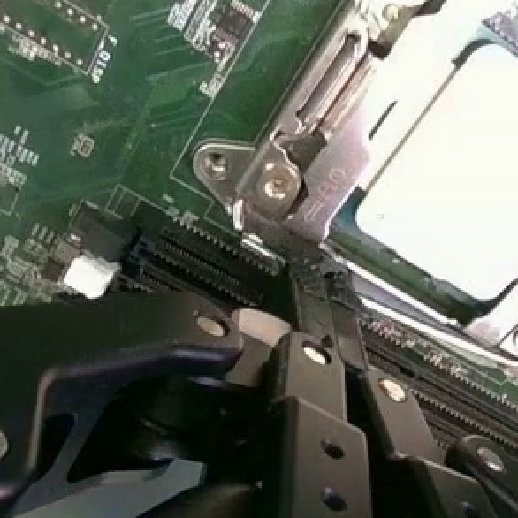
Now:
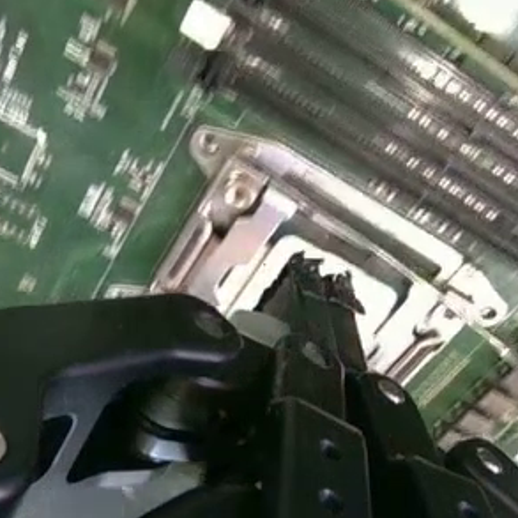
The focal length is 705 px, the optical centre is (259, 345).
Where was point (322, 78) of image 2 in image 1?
out of view
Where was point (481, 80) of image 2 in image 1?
out of view
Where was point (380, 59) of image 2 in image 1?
out of view
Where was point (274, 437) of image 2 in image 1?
on the gripper
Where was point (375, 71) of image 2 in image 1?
out of view
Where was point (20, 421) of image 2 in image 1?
on the gripper
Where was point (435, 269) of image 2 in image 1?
out of view
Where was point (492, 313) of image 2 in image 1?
out of view
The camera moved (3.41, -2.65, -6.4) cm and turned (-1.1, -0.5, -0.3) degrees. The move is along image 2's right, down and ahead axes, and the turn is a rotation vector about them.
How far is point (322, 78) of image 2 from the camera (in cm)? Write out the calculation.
In image 1: out of view, so can't triangulate
Depth by eye ≈ 16.7 cm
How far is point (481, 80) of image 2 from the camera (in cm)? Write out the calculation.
In image 1: out of view, so can't triangulate
Depth by eye ≈ 16.6 cm
